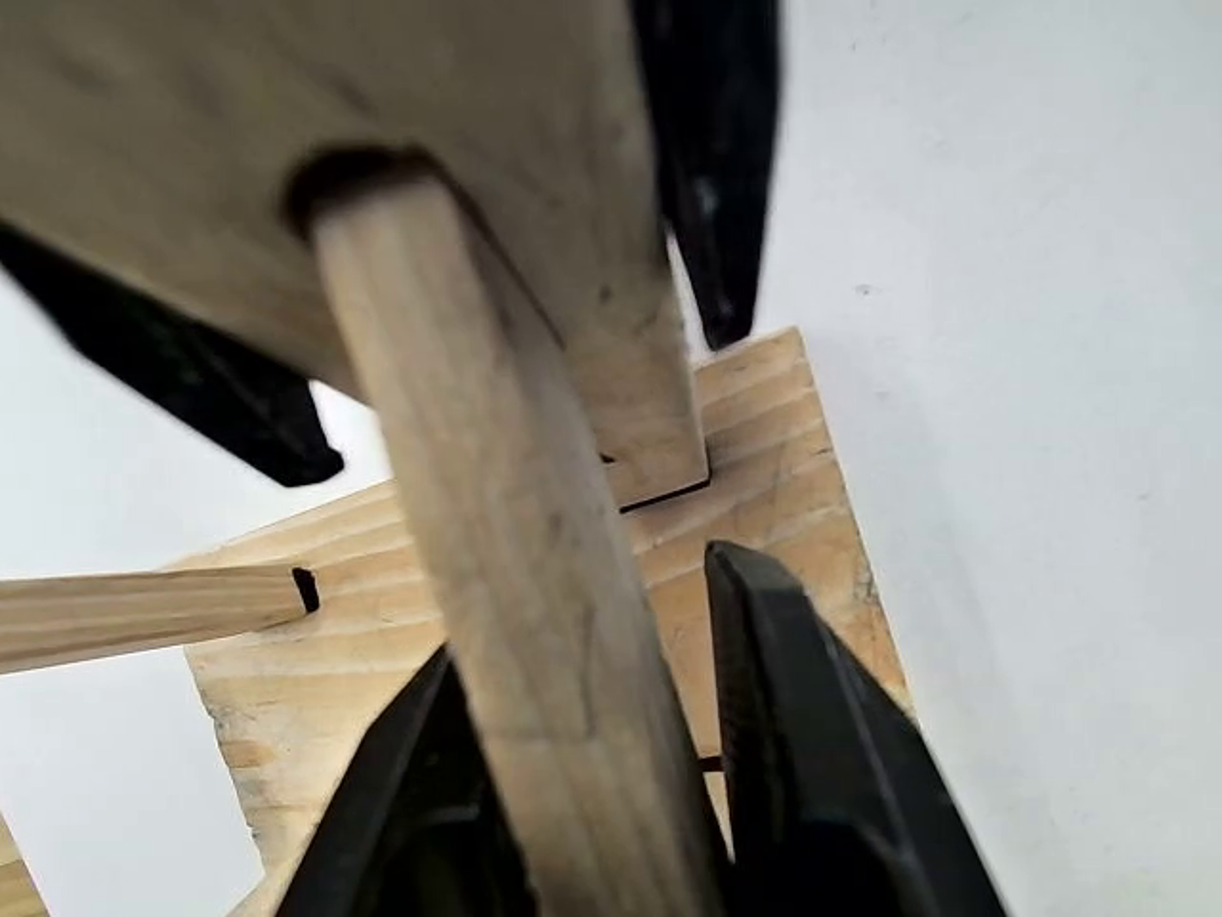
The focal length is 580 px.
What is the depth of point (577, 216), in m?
0.056
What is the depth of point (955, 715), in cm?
16.4
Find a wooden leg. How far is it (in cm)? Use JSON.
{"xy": [69, 619], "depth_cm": 14.1}
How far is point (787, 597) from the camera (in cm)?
7.4
